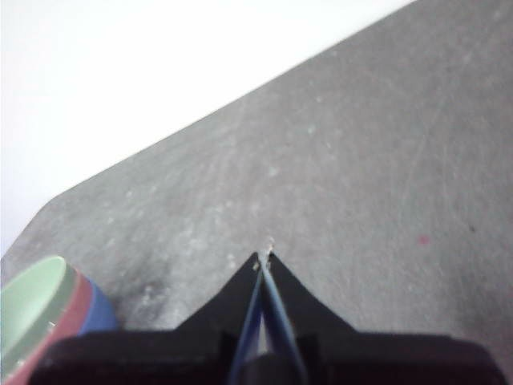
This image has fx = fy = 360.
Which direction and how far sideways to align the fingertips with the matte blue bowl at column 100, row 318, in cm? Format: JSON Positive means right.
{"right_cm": -16.7}
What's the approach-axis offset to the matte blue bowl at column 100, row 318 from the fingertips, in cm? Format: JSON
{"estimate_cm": 18.8}
